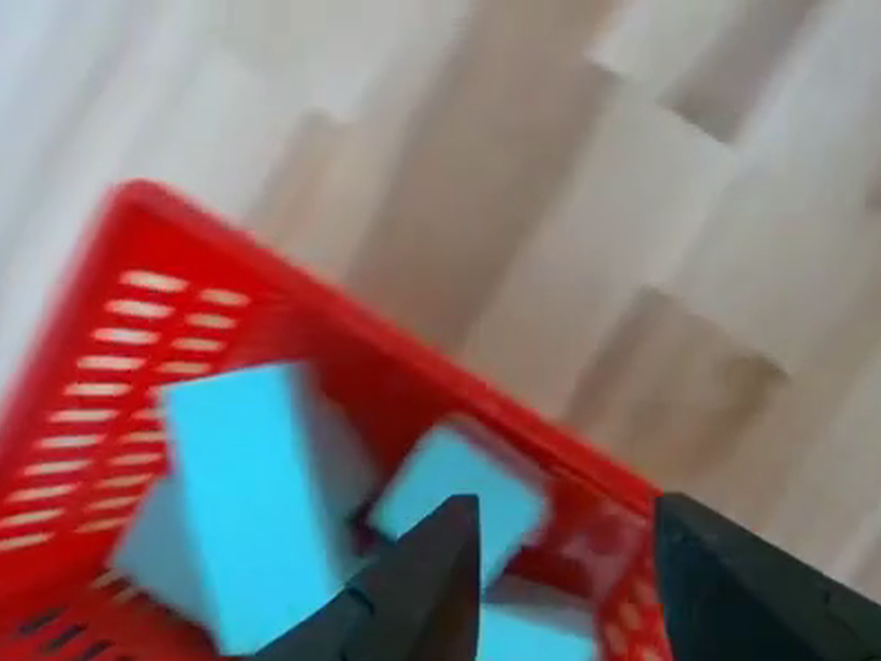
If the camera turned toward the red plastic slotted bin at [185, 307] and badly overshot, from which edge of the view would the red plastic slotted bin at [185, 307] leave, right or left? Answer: right
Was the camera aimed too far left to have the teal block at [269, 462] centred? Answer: no
